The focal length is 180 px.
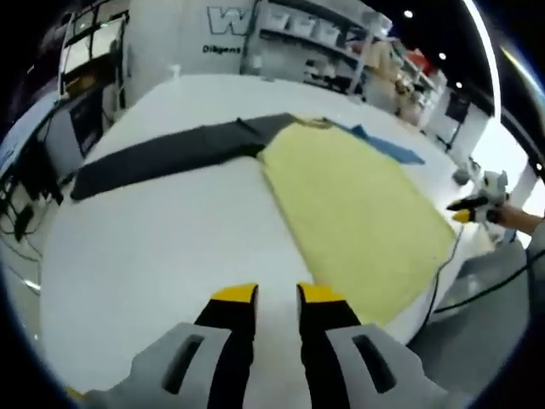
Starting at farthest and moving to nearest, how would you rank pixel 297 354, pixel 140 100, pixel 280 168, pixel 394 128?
pixel 394 128 → pixel 140 100 → pixel 280 168 → pixel 297 354

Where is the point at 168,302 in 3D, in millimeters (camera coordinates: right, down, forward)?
(-86, 78, 110)

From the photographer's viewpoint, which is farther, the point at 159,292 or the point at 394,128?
the point at 394,128

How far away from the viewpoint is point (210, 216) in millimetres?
177

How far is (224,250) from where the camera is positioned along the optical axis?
0.509 feet

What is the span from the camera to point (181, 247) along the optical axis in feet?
0.480

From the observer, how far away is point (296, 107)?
50.2 cm

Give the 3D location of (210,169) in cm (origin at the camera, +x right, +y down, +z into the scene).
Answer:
(-8.7, -4.6, 22.5)

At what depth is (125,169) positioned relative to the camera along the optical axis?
0.189m

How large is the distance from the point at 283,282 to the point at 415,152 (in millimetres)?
789

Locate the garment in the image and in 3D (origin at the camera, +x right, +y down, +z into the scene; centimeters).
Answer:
(353,200), at (10.9, -0.6, 24.1)

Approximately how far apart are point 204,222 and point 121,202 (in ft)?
0.379

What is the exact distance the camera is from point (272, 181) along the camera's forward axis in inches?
8.91

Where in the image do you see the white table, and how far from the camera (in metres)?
(152, 255), 0.132 metres

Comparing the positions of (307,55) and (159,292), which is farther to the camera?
(307,55)

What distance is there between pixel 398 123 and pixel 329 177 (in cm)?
135.0

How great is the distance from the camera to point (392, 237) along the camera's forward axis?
21.0 centimetres

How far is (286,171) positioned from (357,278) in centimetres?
16.3

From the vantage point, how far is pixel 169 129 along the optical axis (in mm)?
279
